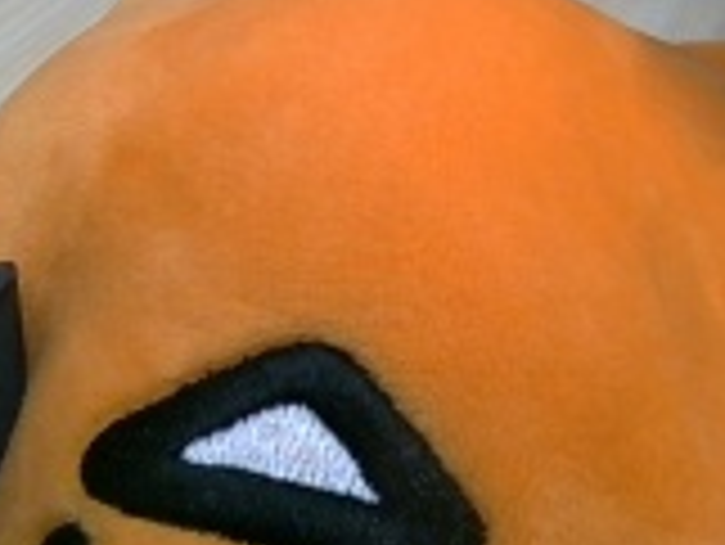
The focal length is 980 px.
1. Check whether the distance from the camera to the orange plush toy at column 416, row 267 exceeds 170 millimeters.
No
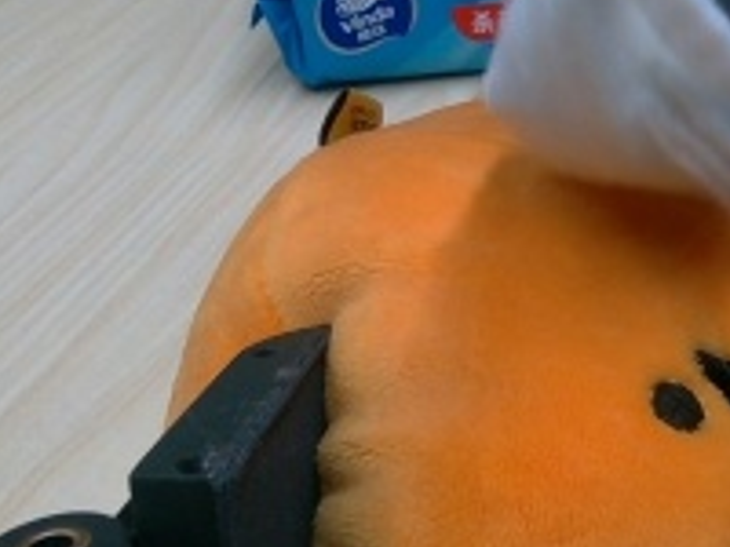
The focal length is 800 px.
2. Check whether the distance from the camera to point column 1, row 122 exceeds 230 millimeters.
Yes
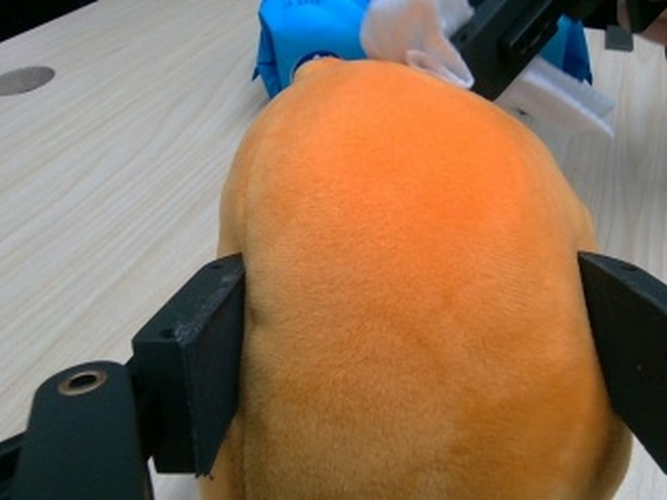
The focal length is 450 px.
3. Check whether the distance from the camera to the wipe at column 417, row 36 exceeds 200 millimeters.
No
